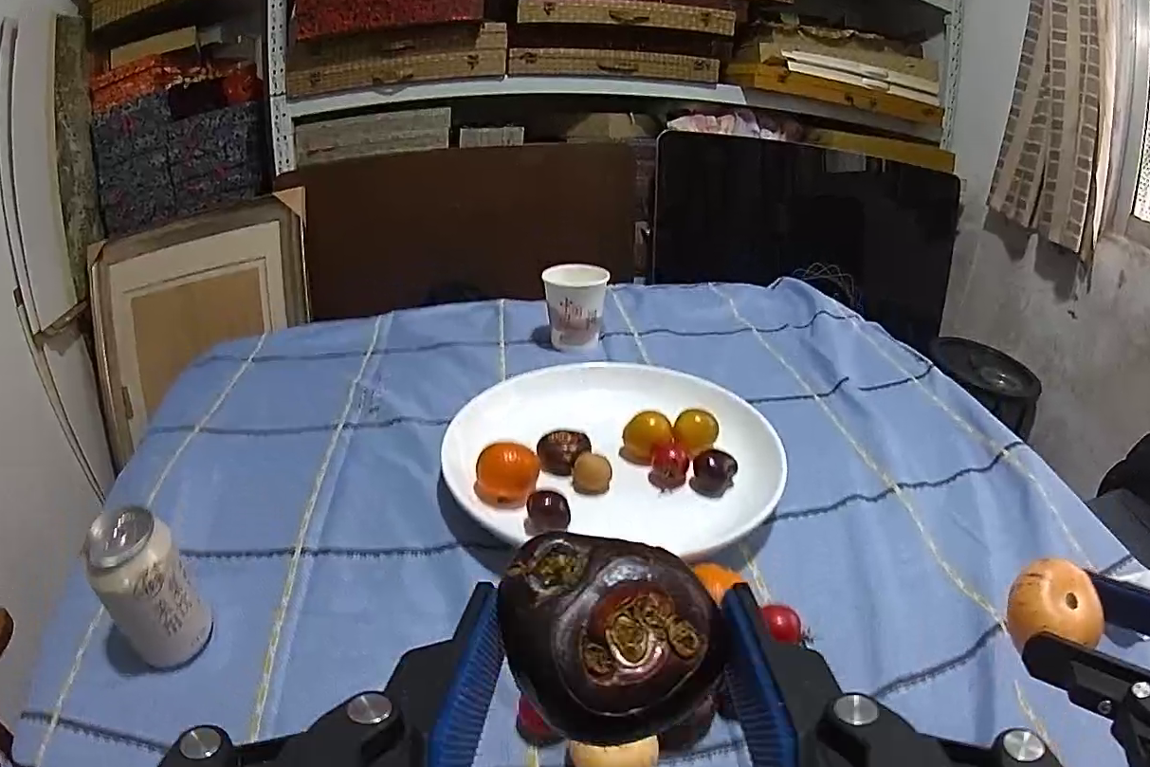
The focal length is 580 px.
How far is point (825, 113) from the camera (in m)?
1.350
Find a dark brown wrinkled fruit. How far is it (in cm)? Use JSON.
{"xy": [615, 642], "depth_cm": 10.3}
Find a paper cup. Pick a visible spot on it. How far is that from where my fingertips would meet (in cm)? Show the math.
Where the fingertips would meet: pixel (608, 607), depth ≈ 13.1 cm
Paper cup: pixel (575, 307), depth ≈ 60.8 cm
Ahead = object depth - fingertip depth = 60.8 - 13.1 = 47.7 cm
Right of the fingertips ≈ -3.7 cm
Down from the fingertips ≈ -19.2 cm
Total distance = √(ahead² + right² + down²) = √(47.7² + (-3.7)² + (-19.2)²) = 51.6 cm
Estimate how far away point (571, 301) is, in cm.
60.3
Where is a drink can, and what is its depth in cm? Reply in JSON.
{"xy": [148, 590], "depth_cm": 24.5}
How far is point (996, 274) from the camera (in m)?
1.475
